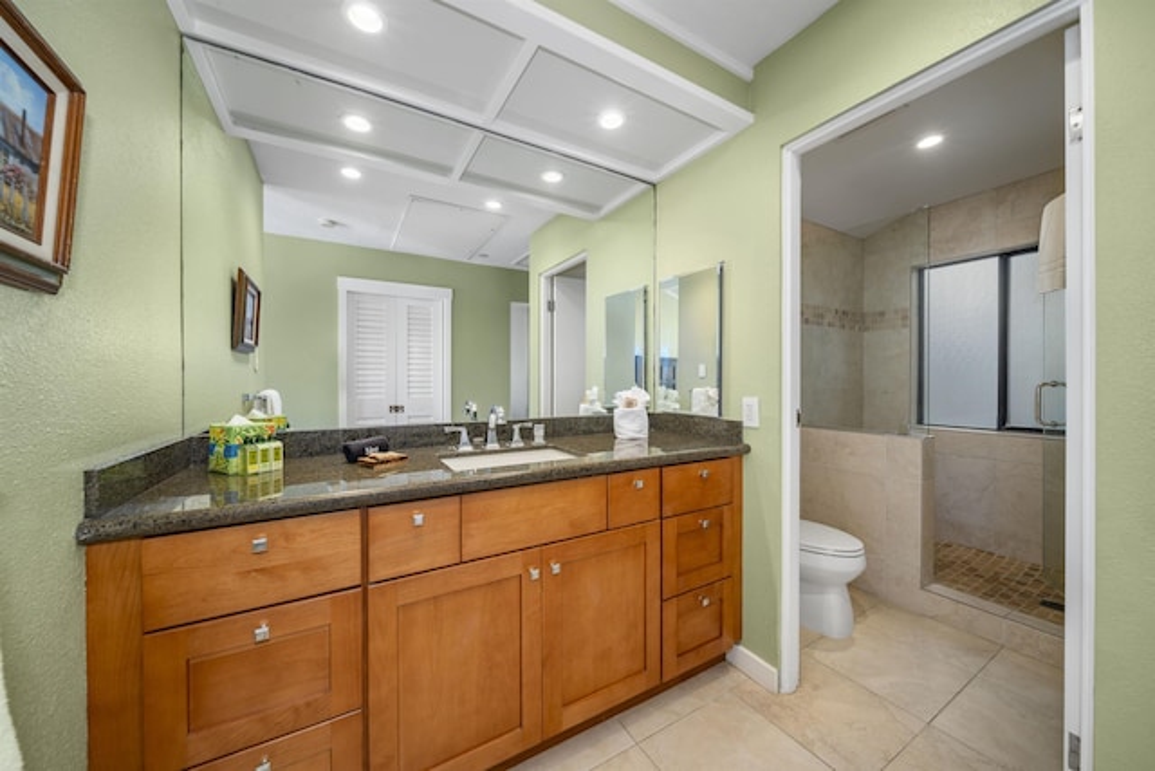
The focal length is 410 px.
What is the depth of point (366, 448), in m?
1.395
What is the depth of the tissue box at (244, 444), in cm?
117.2
